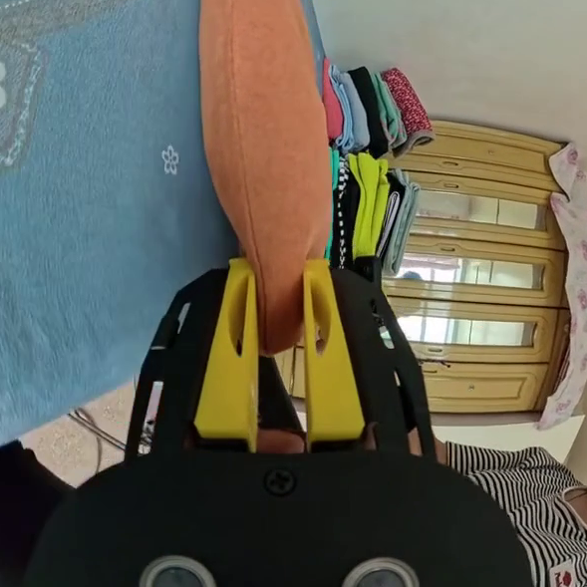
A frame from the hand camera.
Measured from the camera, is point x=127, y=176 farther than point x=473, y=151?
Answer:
No.
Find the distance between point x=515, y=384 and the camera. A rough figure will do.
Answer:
73 in.
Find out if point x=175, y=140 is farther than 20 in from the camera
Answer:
No.
